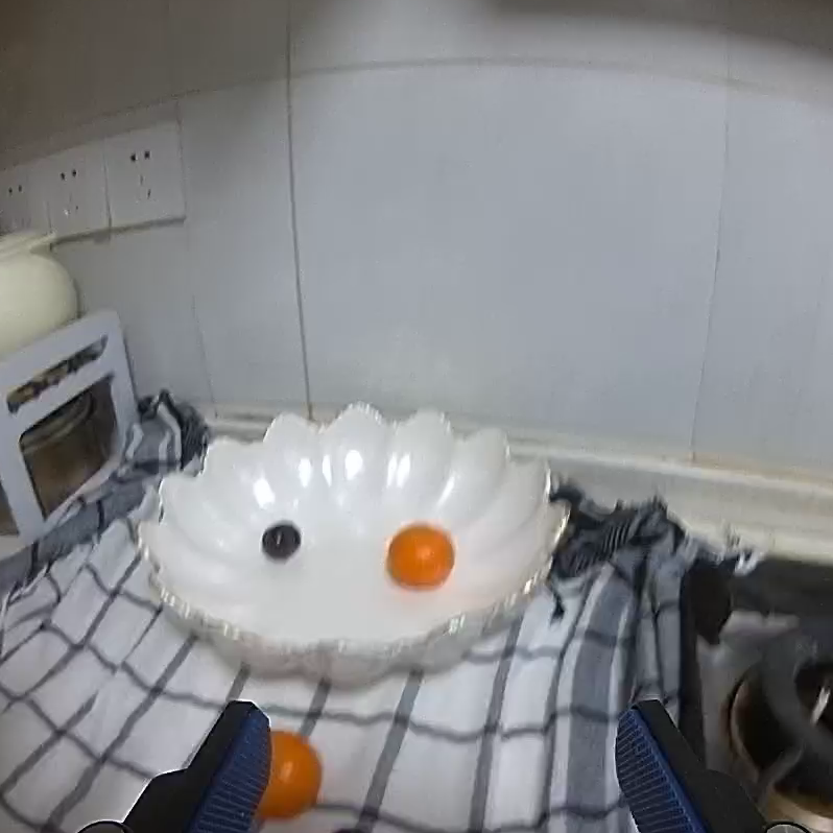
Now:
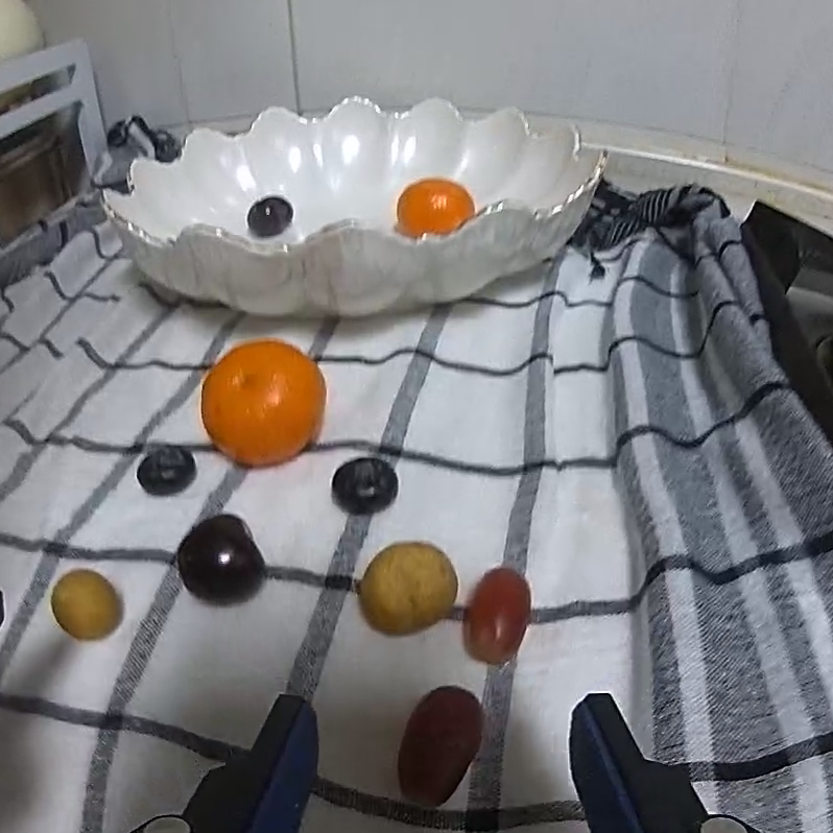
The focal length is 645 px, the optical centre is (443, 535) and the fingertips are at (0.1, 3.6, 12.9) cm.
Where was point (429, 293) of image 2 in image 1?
[407, 668]
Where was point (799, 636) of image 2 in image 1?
out of view
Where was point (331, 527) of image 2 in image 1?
out of view
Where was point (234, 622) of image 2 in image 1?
out of view
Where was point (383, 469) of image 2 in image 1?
out of view
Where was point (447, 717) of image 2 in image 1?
out of view
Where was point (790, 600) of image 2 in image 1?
out of view
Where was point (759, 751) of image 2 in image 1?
out of view
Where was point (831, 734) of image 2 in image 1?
out of view
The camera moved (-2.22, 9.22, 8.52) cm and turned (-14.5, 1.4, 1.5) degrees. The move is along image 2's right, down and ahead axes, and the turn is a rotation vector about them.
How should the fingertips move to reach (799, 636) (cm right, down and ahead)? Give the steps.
In image 1: out of view, so can't triangulate
Estimated depth: about 16.4 cm
Right of the camera: about 10.2 cm
Down from the camera: about 2.9 cm
From the fingertips = (right, down, depth) - fingertips = (10.2, 2.9, 16.4) - (0.1, 3.6, 12.9) = (10.1, -0.7, 3.5) cm
Between the fingers? no
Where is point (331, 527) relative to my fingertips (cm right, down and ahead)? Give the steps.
In image 1: out of view, so can't triangulate
Estimated depth: about 21.2 cm
Right of the camera = (x - centre x) * depth / focal length = (331 - 443) * 21.2 / 645 = -3.7 cm
Down from the camera = (y - centre y) * depth / focal length = (527 - 535) * 21.2 / 645 = -0.3 cm
From the fingertips = (right, down, depth) - fingertips = (-3.7, -0.3, 21.2) - (0.1, 3.6, 12.9) = (-3.8, -3.9, 8.3) cm
Between the fingers? no
